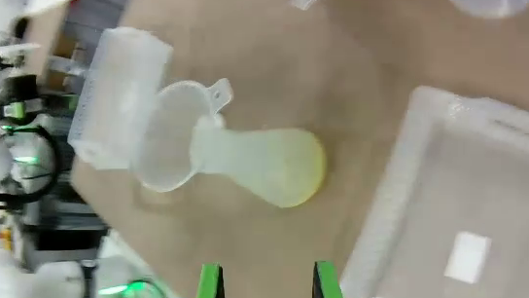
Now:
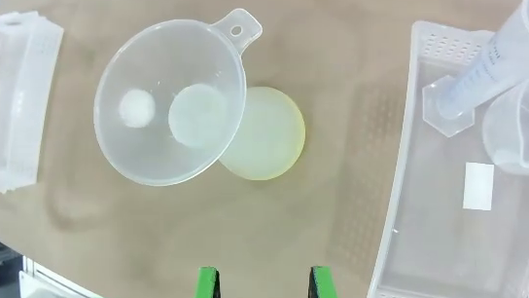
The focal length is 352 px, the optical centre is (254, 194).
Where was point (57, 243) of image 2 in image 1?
[133, 219]
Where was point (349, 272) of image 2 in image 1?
out of view
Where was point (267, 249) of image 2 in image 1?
[278, 264]
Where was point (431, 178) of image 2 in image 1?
[424, 236]
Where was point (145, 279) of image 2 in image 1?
[187, 264]
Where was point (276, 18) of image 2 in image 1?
[324, 69]
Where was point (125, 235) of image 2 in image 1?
[182, 225]
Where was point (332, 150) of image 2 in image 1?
[344, 192]
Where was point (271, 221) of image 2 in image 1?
[286, 241]
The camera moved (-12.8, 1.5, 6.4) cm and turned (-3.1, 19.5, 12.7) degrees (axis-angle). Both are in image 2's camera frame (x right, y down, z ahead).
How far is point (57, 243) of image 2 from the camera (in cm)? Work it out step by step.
Same point in image 1: (133, 219)
Lens distortion: too large to triangulate
Estimated depth ≈ 51.9 cm
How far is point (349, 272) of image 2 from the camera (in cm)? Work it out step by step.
Same point in image 1: out of view, so can't triangulate
Estimated depth ≈ 38.3 cm
